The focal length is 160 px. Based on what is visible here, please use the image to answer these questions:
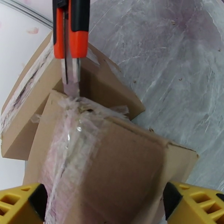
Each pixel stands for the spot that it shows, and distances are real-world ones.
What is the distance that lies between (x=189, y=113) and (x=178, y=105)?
2.3cm

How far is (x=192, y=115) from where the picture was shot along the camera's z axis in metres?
0.212

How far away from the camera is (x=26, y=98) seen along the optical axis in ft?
0.634

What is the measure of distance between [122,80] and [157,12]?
20.7cm

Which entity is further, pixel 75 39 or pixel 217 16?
pixel 217 16

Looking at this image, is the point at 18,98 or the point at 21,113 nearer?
the point at 21,113

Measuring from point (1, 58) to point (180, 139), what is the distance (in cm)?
65.8

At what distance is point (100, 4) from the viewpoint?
1.528ft

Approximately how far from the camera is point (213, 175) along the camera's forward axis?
0.168 m

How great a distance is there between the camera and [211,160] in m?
0.177

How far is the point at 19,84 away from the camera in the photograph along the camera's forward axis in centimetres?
22.9

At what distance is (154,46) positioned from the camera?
0.283 m

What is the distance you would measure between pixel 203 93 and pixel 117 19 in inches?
12.28

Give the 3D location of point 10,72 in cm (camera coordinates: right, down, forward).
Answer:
(-40.6, -16.0, 50.3)

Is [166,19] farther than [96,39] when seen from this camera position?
No

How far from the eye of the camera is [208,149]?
0.606 feet

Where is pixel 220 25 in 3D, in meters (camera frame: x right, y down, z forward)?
(0.213, -0.169, 0.199)
